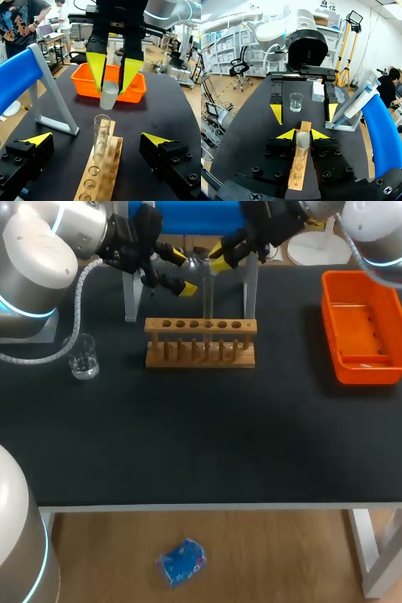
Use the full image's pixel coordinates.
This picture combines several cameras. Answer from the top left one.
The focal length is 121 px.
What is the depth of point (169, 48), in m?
3.694
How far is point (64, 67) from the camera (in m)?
2.569
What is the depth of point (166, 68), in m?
2.016
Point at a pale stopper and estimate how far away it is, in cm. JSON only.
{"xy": [108, 96], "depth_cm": 11.7}
